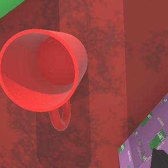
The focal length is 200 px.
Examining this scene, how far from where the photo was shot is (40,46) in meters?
0.27

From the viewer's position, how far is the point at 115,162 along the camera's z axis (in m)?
0.30

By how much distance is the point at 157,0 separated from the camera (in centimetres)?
24.3

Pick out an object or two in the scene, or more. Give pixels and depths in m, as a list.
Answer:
- mug [42, 71]: 0.273 m

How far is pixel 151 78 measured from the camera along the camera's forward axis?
26.4cm

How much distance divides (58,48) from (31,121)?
4.62 inches

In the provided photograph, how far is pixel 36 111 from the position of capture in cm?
18.3

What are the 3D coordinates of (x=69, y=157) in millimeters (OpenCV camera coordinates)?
(-22, 112, 303)

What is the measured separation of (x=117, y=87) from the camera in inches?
10.69

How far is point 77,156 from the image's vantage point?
11.85 inches

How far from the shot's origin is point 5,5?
0.785ft

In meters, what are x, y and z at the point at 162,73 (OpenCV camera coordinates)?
(0.102, -0.014, 0.262)
